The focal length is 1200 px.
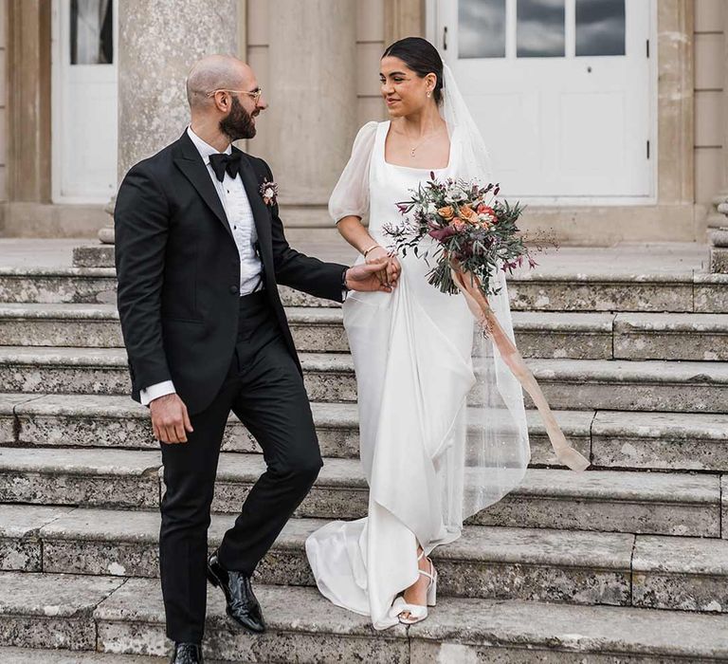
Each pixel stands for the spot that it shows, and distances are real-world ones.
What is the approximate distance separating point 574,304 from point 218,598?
2.63 metres

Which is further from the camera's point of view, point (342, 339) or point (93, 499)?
point (342, 339)

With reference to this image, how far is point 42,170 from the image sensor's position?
1052cm

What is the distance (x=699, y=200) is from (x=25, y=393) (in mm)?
5424

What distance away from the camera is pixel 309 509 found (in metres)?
4.96

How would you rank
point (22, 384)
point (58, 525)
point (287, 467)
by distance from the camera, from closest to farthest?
point (287, 467) < point (58, 525) < point (22, 384)

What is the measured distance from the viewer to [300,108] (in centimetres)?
916

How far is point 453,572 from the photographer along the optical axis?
14.8 ft

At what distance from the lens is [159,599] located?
4492mm

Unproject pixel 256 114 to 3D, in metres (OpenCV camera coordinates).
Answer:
(-0.37, -0.74, 4.09)

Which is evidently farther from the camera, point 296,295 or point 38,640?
point 296,295

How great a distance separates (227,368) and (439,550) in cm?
115

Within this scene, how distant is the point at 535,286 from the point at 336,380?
1.23 meters

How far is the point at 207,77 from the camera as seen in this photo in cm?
395

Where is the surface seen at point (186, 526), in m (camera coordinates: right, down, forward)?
(-0.59, 0.65, 3.99)

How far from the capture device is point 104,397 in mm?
5820

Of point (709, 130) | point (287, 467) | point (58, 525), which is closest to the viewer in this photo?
point (287, 467)

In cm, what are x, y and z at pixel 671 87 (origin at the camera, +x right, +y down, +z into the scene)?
(231, -183, 904)

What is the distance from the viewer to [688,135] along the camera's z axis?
906 cm

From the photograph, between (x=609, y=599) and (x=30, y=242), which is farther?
(x=30, y=242)

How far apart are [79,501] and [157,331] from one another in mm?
1629

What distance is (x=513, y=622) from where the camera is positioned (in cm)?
420

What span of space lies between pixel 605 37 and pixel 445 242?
587cm
